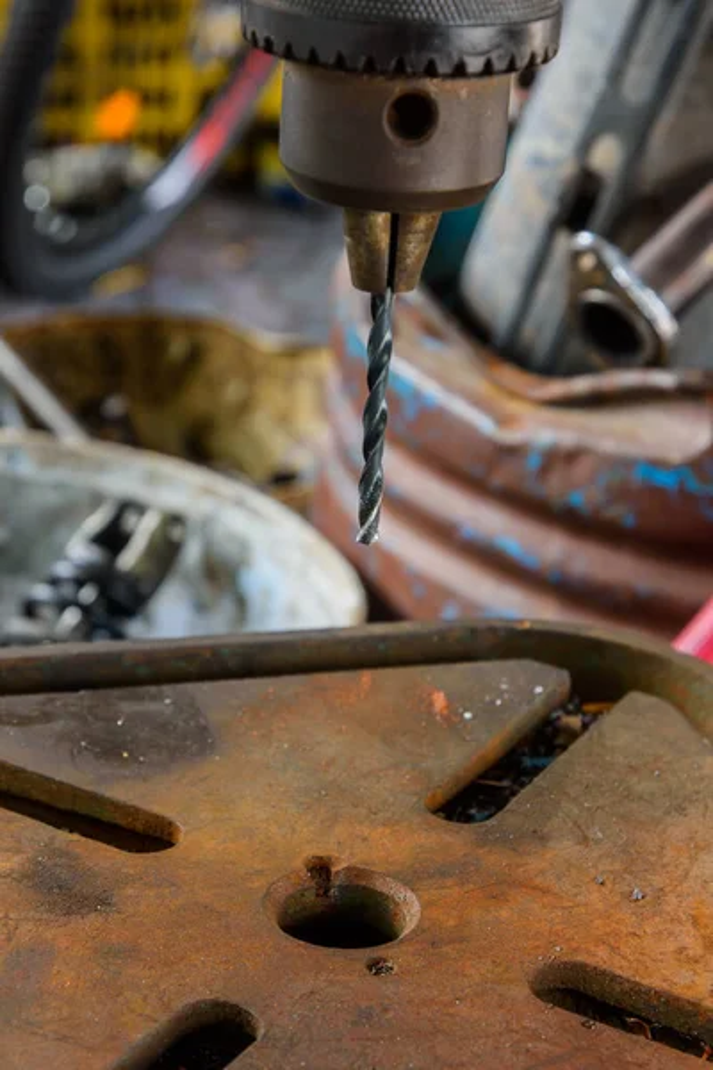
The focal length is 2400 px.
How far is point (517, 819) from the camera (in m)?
0.605
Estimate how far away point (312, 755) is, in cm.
62.6
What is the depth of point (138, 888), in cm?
57.3
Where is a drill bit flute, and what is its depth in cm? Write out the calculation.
Position in the image: (378, 398)
Opposite edges: (368, 544), (393, 216)
Size in pixels = √((393 - 368)² + (544 - 216)²) = 329 px
Real size ≈ 7.8 cm
Distance = focal length · real size / size in pixels = 2400 · 7.8 / 329 = 56.9 cm
